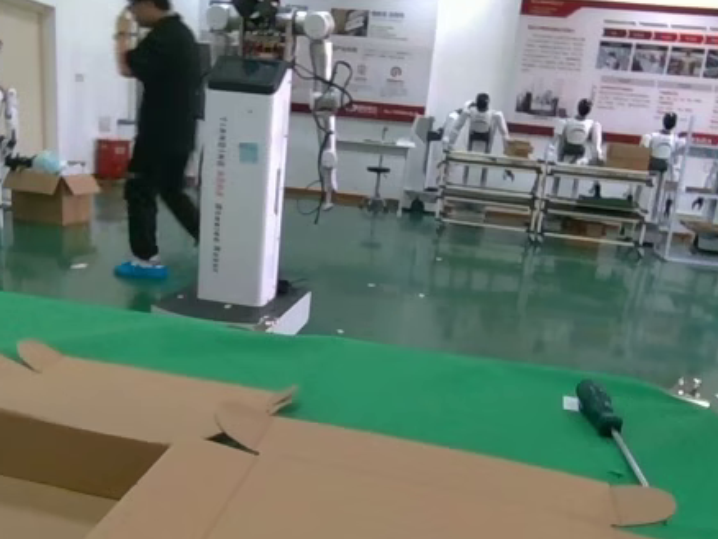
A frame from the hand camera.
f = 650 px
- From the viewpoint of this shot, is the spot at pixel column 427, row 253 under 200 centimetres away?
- no
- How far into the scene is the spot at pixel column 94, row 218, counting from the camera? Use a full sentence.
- The estimated depth of the spot at pixel column 94, row 218 from the camera is 534.6 centimetres.
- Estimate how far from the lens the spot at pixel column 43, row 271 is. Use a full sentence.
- The spot at pixel column 43, row 271 lies at roughly 375.5 centimetres from the camera.
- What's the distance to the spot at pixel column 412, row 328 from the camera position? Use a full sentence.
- The depth of the spot at pixel column 412, row 328 is 338.5 centimetres.
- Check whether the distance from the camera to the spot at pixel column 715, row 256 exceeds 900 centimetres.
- no
